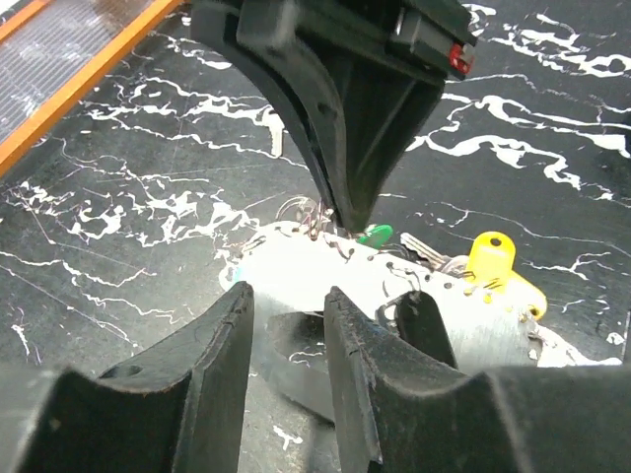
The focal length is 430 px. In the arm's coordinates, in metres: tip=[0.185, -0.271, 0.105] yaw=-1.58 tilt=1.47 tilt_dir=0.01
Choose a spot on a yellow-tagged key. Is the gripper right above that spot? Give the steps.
Yellow-tagged key: at (488, 271)
Going straight down, the gripper lands at: (317, 367)
Offset right in the image: about 0.093 m
Offset up in the image: about 0.041 m
Image right, in the arm's axes = (cos(yaw), sin(yaw)) = (cos(-1.58), sin(-1.58)) = (-0.009, -1.000)
Image up, in the arm's axes = (-sin(yaw), cos(yaw)) = (1.000, -0.009)
Move = offset right * image right + offset up * image up = 0.093 * (-0.009, -1.000) + 0.041 * (1.000, -0.009) = (0.040, -0.093) m
New position = tip + move = (0.185, -0.271) + (0.040, -0.093) = (0.225, -0.364) m
Length of the move = sqrt(0.040^2 + (-0.093)^2) = 0.101 m
Lined up (within 0.02 m)? 0.101 >= 0.02, so no
